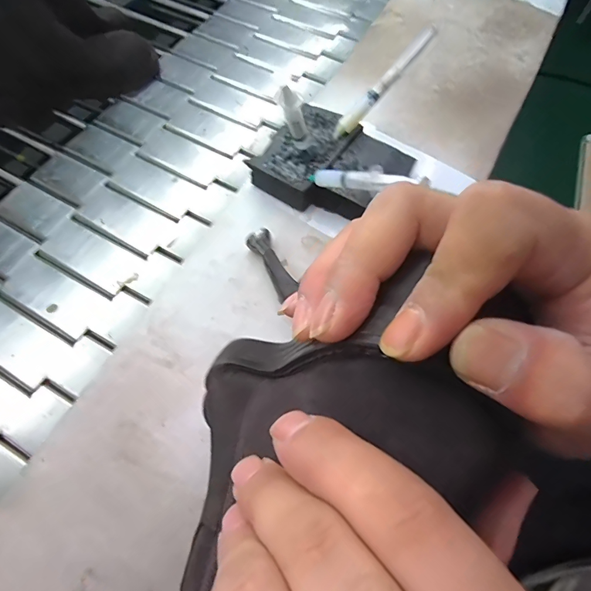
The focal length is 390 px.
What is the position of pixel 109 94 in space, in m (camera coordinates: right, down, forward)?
(-0.286, -0.309, 0.605)

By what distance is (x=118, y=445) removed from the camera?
1.120 ft

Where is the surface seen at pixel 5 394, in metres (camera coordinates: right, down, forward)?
(-0.301, 0.103, 0.409)

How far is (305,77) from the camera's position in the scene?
2.081 ft

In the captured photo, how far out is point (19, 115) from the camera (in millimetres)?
583

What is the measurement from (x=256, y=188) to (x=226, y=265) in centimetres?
10.7

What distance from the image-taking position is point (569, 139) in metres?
1.43

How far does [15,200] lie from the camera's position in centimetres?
51.9

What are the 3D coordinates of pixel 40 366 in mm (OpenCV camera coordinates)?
(-275, 76, 423)

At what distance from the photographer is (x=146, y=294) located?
46.1cm

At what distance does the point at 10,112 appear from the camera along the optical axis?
576mm

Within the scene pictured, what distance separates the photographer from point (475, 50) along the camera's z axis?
0.57 metres

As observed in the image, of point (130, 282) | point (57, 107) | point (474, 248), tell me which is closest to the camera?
point (474, 248)

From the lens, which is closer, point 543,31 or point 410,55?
point 410,55

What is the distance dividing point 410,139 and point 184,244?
31.4 centimetres

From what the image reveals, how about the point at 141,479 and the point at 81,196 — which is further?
the point at 81,196

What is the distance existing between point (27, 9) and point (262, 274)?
0.47 meters

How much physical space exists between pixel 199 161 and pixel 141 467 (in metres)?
0.41

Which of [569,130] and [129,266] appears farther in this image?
[569,130]

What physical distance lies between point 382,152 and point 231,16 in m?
0.48

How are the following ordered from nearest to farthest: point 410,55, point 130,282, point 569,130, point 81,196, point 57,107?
1. point 410,55
2. point 130,282
3. point 81,196
4. point 57,107
5. point 569,130

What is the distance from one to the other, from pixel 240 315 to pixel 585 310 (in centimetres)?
31.1

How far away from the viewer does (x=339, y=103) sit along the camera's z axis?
54.3 cm
